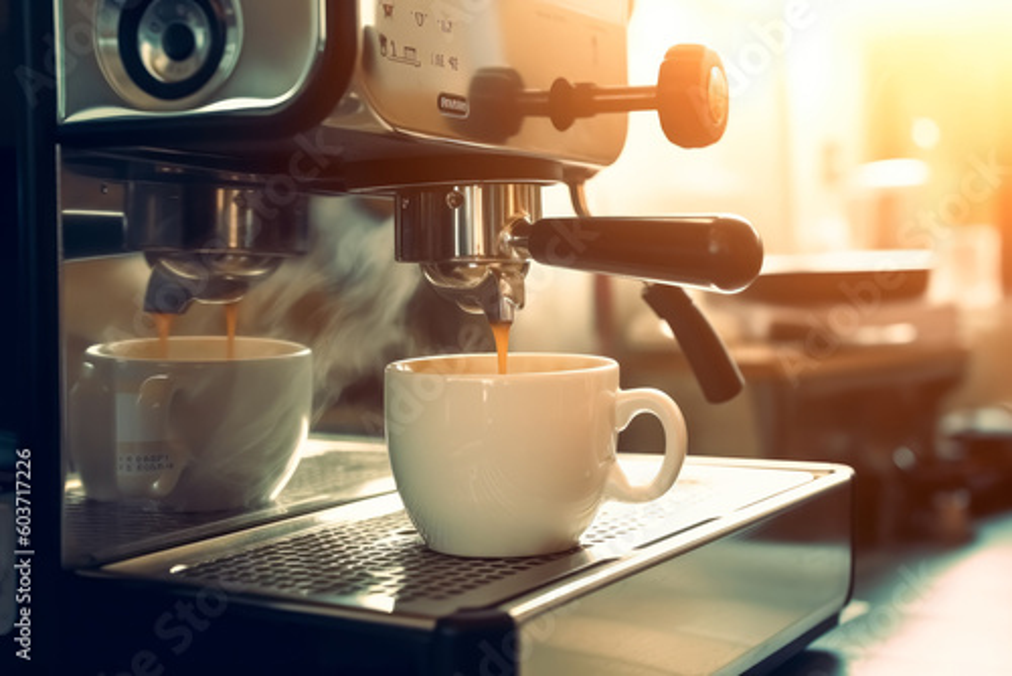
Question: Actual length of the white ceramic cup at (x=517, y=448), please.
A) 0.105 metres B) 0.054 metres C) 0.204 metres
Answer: A) 0.105 metres

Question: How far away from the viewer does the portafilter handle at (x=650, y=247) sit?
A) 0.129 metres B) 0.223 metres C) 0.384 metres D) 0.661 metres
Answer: D) 0.661 metres

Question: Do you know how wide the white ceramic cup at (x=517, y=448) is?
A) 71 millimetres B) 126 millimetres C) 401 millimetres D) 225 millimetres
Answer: A) 71 millimetres

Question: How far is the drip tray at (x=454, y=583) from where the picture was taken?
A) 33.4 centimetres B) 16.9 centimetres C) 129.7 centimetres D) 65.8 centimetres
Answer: D) 65.8 centimetres

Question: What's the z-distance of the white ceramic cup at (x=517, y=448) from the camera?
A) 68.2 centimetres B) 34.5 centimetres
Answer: A) 68.2 centimetres

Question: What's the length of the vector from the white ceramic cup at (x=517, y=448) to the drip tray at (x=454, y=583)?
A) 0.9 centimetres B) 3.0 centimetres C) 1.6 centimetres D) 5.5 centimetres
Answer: D) 5.5 centimetres

